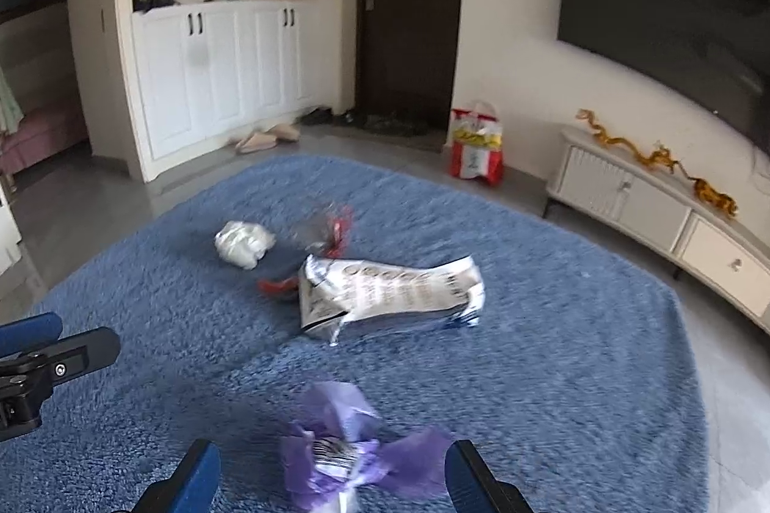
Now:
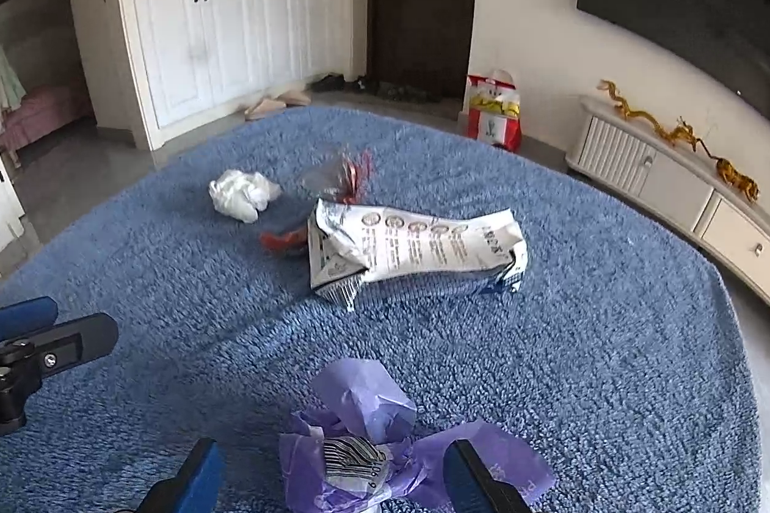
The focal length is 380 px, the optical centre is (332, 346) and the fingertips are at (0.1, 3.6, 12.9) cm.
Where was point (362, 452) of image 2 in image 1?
[341, 448]
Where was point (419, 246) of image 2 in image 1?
[390, 291]
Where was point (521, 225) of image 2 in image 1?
[482, 267]
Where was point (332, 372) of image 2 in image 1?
[317, 390]
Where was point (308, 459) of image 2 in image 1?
[301, 453]
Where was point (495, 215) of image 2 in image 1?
[457, 263]
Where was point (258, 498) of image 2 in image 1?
[263, 490]
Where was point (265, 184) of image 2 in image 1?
[263, 235]
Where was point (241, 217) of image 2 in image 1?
[242, 265]
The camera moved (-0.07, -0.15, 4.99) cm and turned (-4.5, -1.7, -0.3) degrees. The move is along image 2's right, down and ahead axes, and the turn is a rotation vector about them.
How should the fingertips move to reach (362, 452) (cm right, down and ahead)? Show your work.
Match in image 1: (341, 448)
Lens distortion: small
Without the rotation = (341, 448) rotated by (4.5, 1.7, 0.3) degrees = (352, 417)
Disparity in y = 417 - 452 = -35 px
Pixels from centre = 417 - 346 = 71 px
Depth = (focal length · move down - pixels from centre · move ahead) / disparity = (380 · (-0.15) - 71 · 4.99) / (-35) = (-57 - 354.29) / (-35) = -411.29 / (-35) = 11.8 cm
Right of the camera ≈ 1.0 cm
Down from the camera ≈ 3.4 cm
Offset = (right, down, depth) - fingertips = (1.0, 3.4, 11.8) - (0.1, 3.6, 12.9) = (0.9, -0.2, -1.1) cm
If I closed now, would that point be between the fingertips? yes
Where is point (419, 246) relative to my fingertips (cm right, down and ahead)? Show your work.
Match in image 1: (390, 291)
Lens distortion: too large to triangulate
Depth by eye ≈ 21.1 cm
Right of the camera ≈ 5.1 cm
Down from the camera ≈ -5.8 cm
Offset = (right, down, depth) - fingertips = (5.1, -5.8, 21.1) - (0.1, 3.6, 12.9) = (5.0, -9.4, 8.2) cm
If I closed now, would that point be between the fingertips? no
